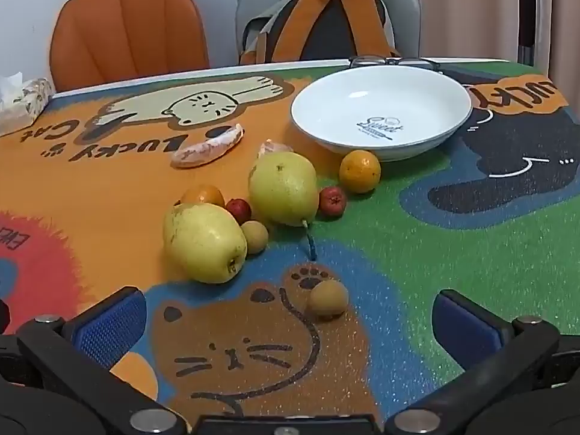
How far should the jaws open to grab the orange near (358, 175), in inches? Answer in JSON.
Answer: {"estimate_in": 1.5}
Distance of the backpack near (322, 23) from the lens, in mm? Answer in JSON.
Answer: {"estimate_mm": 944}
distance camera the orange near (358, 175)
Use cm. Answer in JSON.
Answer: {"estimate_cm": 40.3}
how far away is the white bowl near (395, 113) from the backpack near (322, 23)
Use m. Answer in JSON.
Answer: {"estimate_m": 0.495}
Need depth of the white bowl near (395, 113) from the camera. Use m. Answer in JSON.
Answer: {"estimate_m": 0.530}
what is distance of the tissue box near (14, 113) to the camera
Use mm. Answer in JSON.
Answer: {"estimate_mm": 719}
